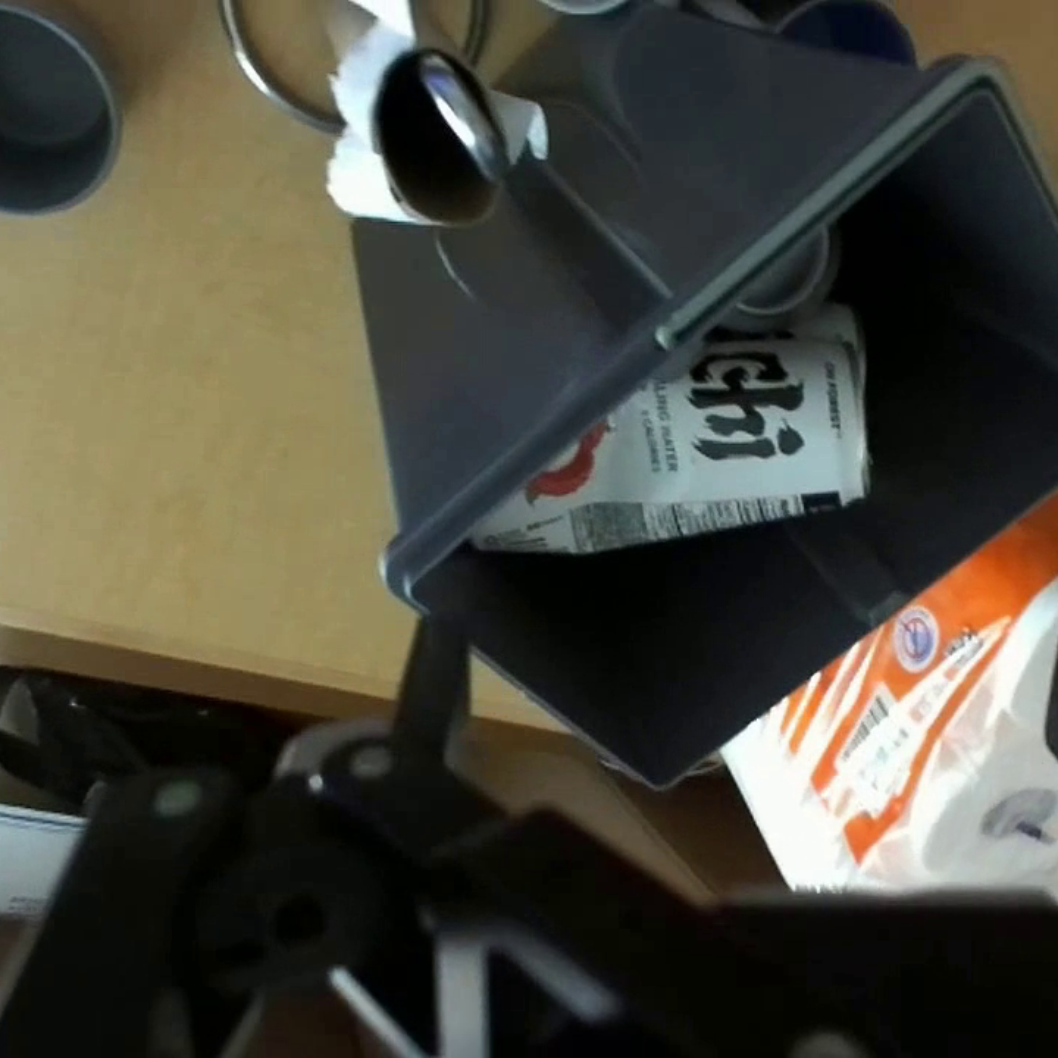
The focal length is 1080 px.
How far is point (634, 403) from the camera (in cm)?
35.0
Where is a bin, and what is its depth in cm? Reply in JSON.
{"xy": [741, 137], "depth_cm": 33.8}
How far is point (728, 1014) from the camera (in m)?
0.073
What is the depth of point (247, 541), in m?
0.720
